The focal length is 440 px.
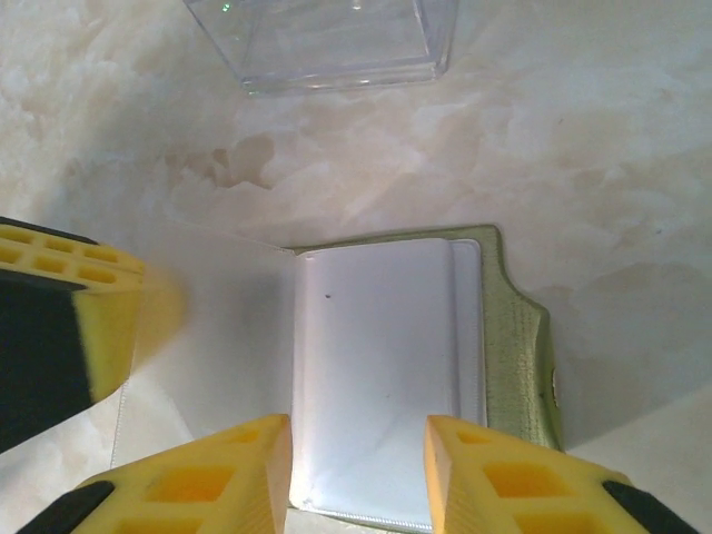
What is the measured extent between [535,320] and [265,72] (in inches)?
6.79

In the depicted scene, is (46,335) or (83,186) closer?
(46,335)

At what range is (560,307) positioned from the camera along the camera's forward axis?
142 millimetres

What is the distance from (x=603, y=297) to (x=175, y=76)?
247mm

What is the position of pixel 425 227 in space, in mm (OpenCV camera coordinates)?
(27, -17, 168)

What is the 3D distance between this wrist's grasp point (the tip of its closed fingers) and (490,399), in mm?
67

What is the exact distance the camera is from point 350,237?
0.18m

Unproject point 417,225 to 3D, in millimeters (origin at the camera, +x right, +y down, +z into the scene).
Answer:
(24, -18, 169)

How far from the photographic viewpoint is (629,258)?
0.444ft

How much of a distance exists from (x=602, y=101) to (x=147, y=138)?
23.2 cm

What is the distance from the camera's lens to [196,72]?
0.24 metres

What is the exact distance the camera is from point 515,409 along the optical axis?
5.54 inches

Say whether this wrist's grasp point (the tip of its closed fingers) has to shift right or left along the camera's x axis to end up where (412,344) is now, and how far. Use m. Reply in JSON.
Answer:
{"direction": "right", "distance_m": 0.019}

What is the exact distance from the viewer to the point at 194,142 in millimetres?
234

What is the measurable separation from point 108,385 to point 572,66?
0.599ft

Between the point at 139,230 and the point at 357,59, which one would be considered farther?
the point at 139,230

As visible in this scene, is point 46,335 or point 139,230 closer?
point 46,335

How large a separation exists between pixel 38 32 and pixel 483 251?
1.260 feet

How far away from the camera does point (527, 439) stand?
0.453 ft

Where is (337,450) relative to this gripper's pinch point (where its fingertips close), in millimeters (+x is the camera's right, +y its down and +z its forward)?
(-7, 29, 65)

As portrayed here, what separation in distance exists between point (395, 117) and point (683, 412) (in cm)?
14.2

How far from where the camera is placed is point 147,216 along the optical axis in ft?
0.80

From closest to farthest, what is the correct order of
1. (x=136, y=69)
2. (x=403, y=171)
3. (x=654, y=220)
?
(x=654, y=220) < (x=403, y=171) < (x=136, y=69)

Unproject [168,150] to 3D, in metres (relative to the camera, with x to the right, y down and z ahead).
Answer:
(-0.105, -0.067, 0.243)

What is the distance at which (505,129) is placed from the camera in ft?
0.52

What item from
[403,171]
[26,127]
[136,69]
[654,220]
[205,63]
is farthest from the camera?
[26,127]

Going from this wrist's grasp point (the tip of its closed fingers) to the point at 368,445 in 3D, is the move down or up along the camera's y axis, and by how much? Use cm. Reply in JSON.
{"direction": "down", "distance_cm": 2.6}
